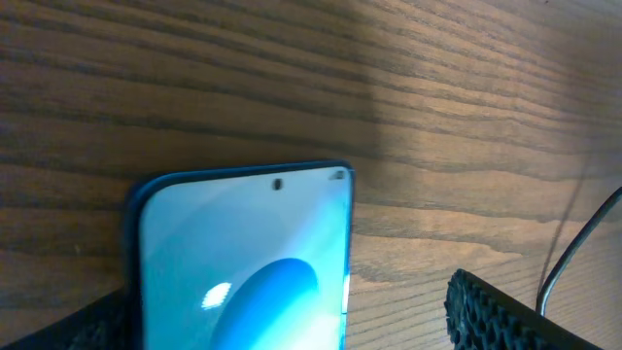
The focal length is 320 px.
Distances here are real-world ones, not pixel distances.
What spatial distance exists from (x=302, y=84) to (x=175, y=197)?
0.06 m

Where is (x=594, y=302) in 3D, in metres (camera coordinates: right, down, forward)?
(0.226, 0.102, 0.251)

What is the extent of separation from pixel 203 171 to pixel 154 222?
0.071ft

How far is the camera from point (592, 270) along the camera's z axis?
0.790ft

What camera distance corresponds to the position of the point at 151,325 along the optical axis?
8.1 centimetres

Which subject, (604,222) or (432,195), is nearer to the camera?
(432,195)

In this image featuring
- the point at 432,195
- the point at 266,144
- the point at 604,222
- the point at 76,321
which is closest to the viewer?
the point at 76,321

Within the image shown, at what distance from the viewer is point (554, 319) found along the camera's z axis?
0.736ft

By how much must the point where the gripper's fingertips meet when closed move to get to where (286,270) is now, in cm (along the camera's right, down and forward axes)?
(-0.8, -0.4, 0.4)

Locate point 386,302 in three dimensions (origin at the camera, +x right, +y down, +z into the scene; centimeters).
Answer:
(3.3, 5.8, 14.2)

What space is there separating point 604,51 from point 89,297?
0.956 feet

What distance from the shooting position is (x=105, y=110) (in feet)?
0.27

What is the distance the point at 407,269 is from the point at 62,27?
148mm

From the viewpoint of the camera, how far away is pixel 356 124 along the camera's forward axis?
12.0 cm

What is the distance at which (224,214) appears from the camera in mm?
88

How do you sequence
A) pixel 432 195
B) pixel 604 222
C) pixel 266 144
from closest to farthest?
pixel 266 144, pixel 432 195, pixel 604 222

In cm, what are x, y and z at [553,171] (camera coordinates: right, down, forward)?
(14.7, -0.2, 19.2)

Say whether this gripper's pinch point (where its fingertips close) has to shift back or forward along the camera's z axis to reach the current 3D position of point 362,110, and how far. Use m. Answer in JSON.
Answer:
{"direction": "forward", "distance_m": 0.025}

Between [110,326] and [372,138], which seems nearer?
[110,326]

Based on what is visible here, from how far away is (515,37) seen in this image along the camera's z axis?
6.11 inches

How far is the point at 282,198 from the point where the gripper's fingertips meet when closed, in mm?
28

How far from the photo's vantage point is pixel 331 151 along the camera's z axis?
0.12 m

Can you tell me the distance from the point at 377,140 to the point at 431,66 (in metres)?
0.04

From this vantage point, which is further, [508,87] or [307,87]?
[508,87]

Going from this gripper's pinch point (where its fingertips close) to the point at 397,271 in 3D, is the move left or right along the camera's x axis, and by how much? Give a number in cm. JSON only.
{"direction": "right", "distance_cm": 3.9}

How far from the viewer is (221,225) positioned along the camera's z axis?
88 mm

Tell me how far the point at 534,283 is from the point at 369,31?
193 mm
